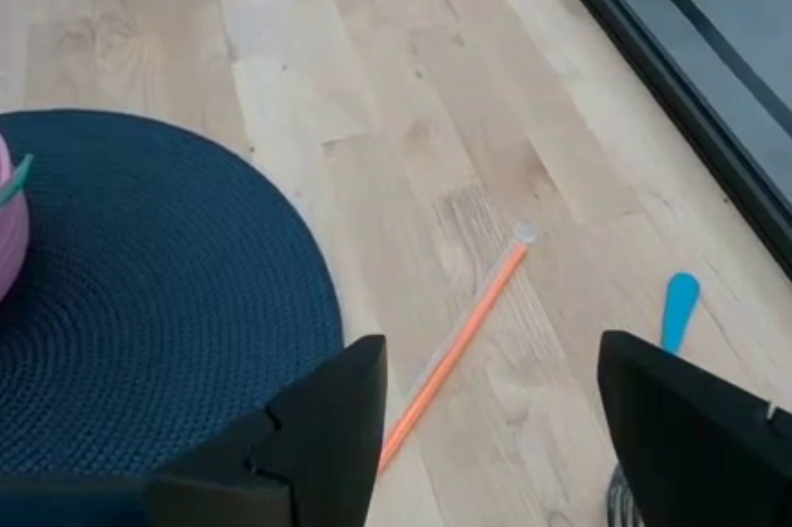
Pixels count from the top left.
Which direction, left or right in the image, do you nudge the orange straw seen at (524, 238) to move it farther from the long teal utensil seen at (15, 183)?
right

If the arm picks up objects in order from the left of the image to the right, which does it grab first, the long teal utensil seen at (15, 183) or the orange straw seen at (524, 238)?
the long teal utensil

